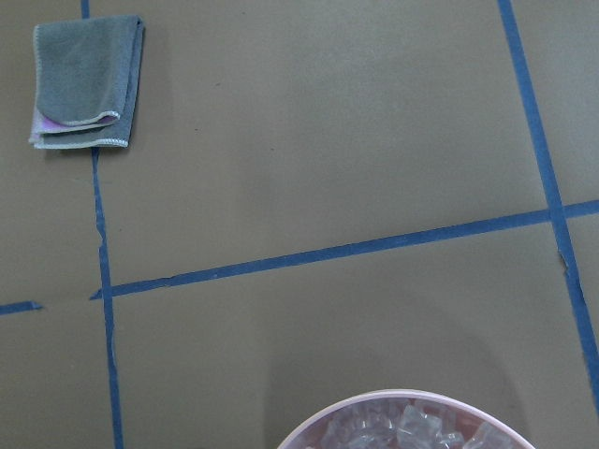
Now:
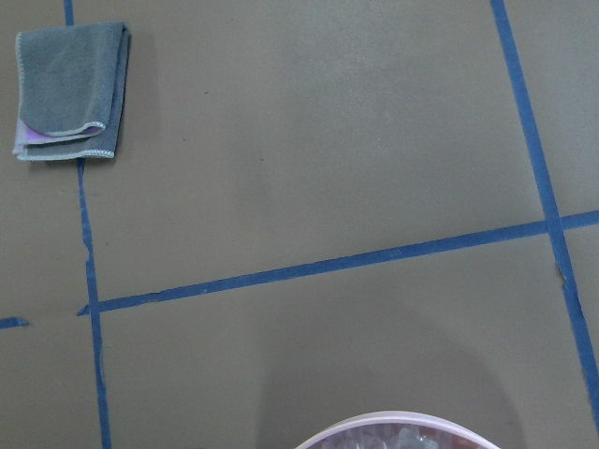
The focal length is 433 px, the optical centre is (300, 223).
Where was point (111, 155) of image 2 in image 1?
[125, 144]
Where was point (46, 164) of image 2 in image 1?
[61, 152]
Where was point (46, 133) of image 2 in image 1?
[62, 122]
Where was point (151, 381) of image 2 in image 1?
[161, 363]
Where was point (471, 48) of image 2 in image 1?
[477, 41]
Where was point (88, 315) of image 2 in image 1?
[101, 299]
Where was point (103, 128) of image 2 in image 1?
[118, 118]
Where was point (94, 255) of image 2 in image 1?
[107, 241]
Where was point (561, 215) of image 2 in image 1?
[563, 204]
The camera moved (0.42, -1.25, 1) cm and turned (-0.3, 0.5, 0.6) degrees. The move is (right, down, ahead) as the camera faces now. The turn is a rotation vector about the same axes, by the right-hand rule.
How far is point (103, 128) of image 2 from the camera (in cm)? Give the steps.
Match in image 1: (118, 118)
Lens distortion: small
With the camera's turn undone = (118, 118) rotated by (0.3, -0.5, -0.6) degrees = (112, 117)
Shift in y = 117 - 128 = -11 px
Pixels from centre = 117 - 223 = -106 px
Depth = (focal length * move down - pixels from centre * move ahead) / shift = (433 * (-1.25) - (-106) * 1) / (-11) = (-541.25 - (-106)) / (-11) = -435.25 / (-11) = 39.6 cm
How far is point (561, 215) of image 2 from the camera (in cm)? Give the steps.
Match in image 1: (563, 204)
Lens distortion: small
With the camera's turn undone = (563, 204) rotated by (0.3, -0.5, -0.6) degrees = (558, 199)
Shift in y = 199 - 215 = -16 px
Pixels from centre = 199 - 223 = -24 px
Depth = (focal length * move down - pixels from centre * move ahead) / shift = (433 * (-1.25) - (-24) * 1) / (-16) = (-541.25 - (-24)) / (-16) = -517.25 / (-16) = 32.3 cm
